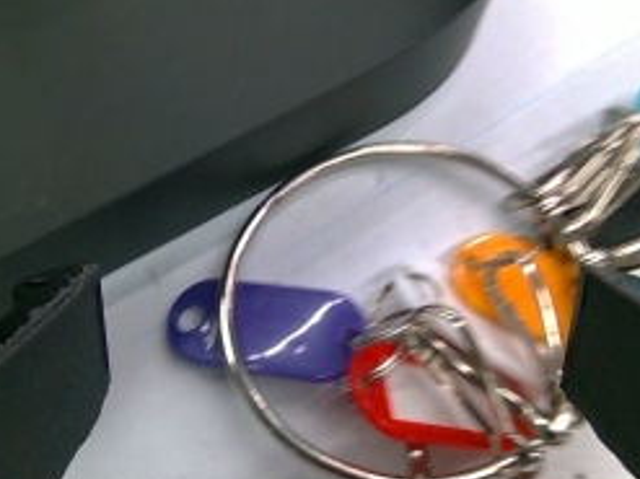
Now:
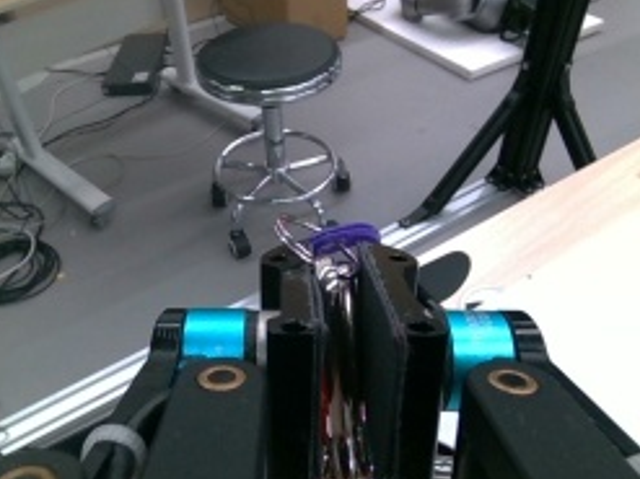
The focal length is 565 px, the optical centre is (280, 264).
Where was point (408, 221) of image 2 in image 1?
out of view
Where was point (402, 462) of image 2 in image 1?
on the gripper
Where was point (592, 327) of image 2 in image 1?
out of view
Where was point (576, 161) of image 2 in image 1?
out of view
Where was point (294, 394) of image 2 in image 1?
on the gripper
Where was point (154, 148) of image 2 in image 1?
out of view
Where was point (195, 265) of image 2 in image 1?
out of view
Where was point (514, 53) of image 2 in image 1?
out of view
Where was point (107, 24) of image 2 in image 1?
out of view
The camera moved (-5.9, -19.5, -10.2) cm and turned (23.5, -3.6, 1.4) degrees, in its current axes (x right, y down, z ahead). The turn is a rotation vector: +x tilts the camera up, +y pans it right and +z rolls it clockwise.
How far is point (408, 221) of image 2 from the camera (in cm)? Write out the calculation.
Same point in image 1: out of view, so can't triangulate
Depth ≈ 147.4 cm
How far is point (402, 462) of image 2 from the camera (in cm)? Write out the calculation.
Same point in image 1: it moves with the camera, so can't triangulate
Depth ≈ 8.3 cm
